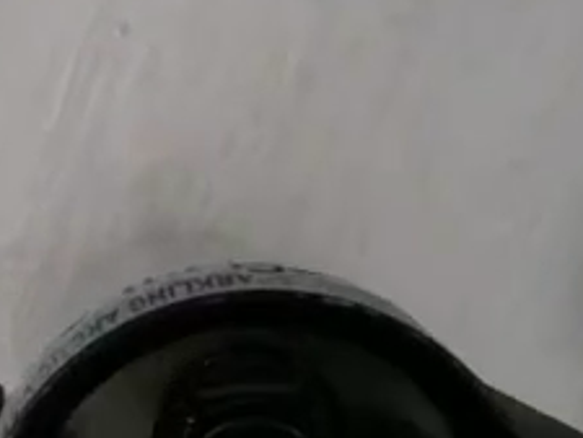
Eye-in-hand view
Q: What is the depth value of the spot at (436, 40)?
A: ~23.9 cm
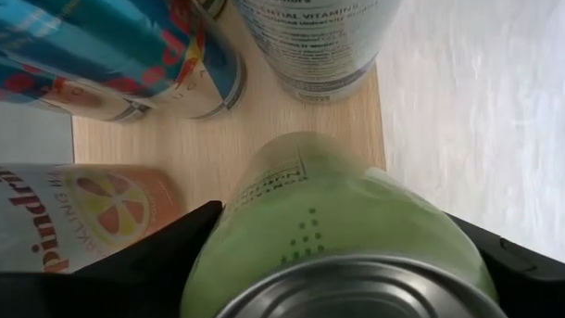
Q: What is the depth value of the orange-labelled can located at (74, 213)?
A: ~10.2 cm
